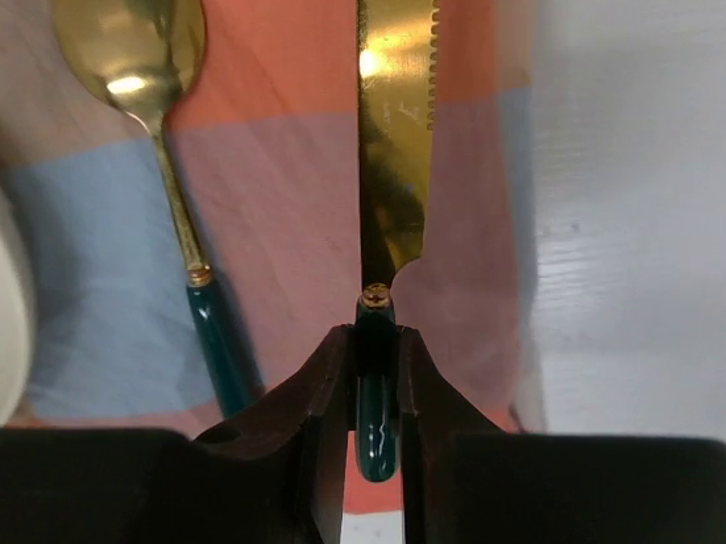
From the lens, the surface at (82, 249) is about 0.180m away.
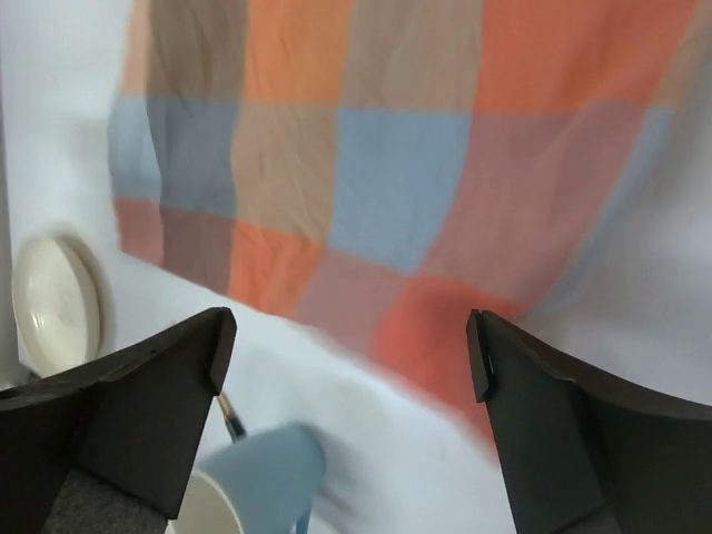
From the lens, the surface at (263, 448) is about 0.334m away.
